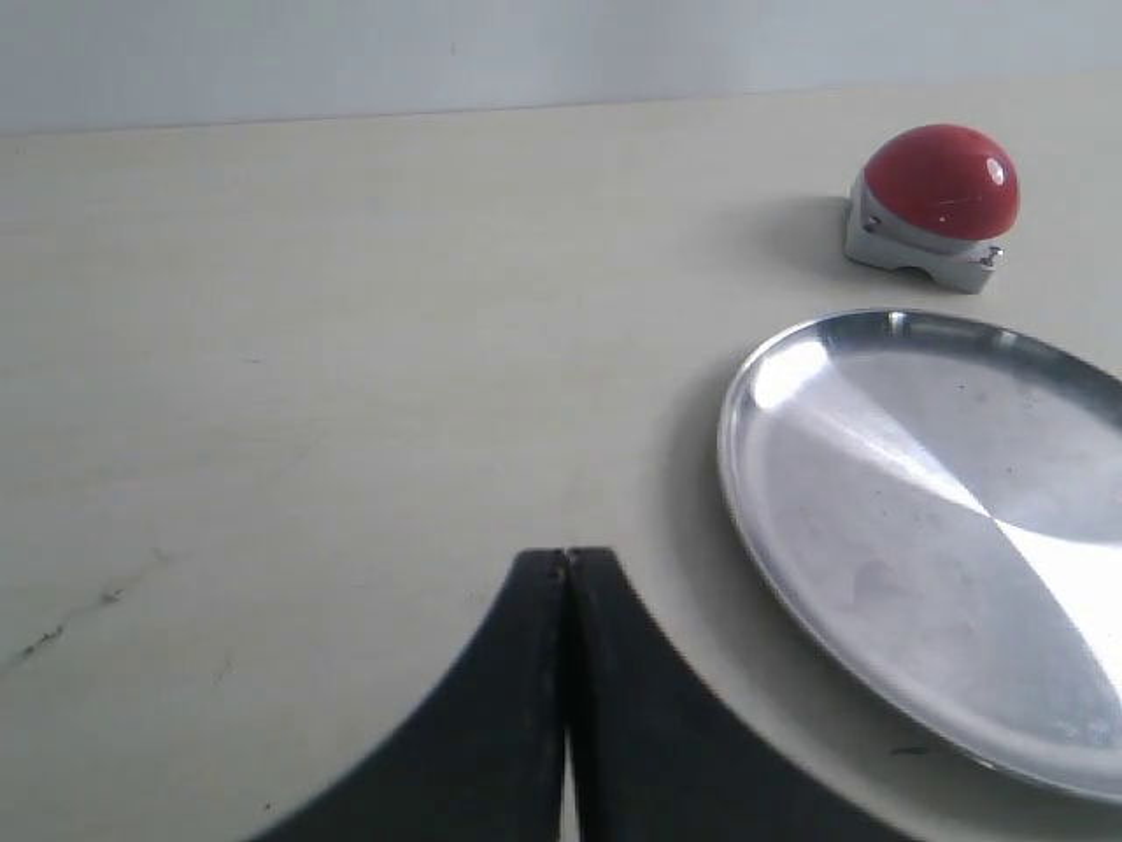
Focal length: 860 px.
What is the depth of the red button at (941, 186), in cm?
53.7
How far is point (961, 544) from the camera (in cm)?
38.0
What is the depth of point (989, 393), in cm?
45.5
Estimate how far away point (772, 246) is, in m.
0.539
